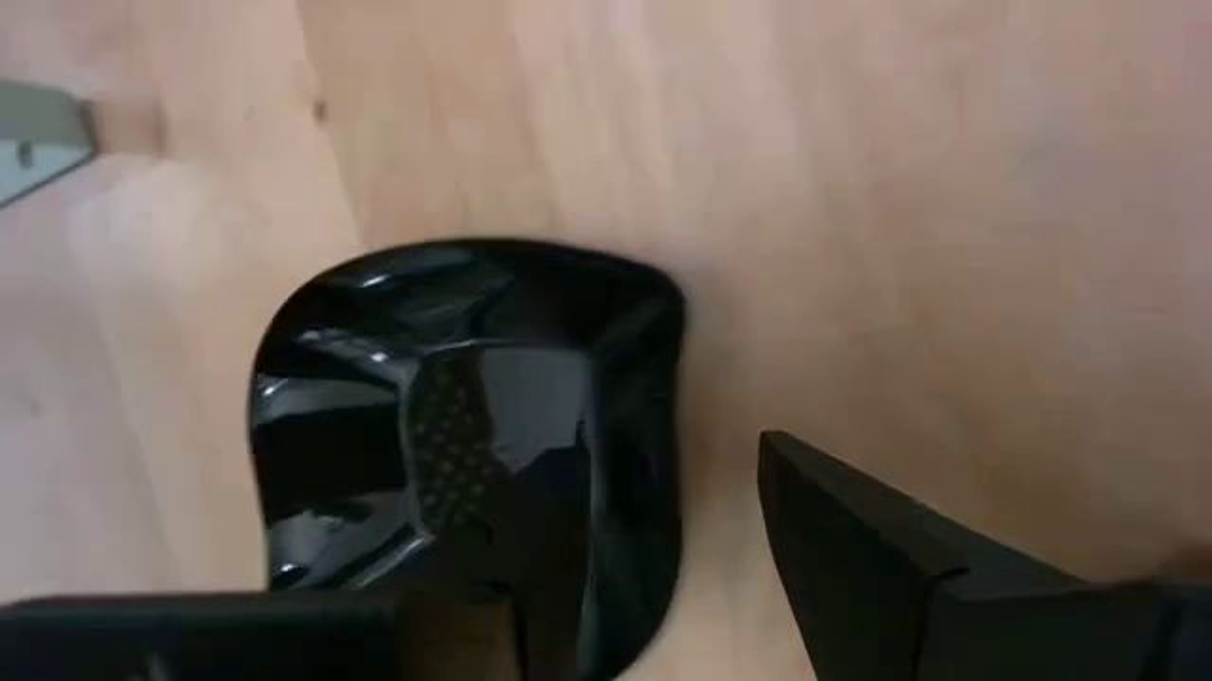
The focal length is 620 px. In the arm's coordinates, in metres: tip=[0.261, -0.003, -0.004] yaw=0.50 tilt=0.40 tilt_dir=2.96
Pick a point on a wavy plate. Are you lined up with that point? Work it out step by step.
Wavy plate: at (474, 436)
Going straight down, the gripper lands at: (668, 452)
Gap right in the picture ≈ -0.036 m
Gap up in the picture ≈ 0.001 m
Picture right, in the arm's axes = (cos(yaw), sin(yaw)) = (cos(0.50), sin(0.50)) = (0.878, 0.479)
Picture up, in the arm's axes = (-sin(yaw), cos(yaw)) = (-0.479, 0.878)
Move = gap right * picture right + gap up * picture up = -0.036 * (0.878, 0.479) + 0.001 * (-0.479, 0.878) = (-0.032, -0.016) m
New position = tip + move = (0.261, -0.003) + (-0.032, -0.016) = (0.229, -0.019) m
Distance to move = sqrt((-0.032)^2 + (-0.016)^2) = 0.036 m
Lined up (within 0.02 m)? 0.036 >= 0.02, so no
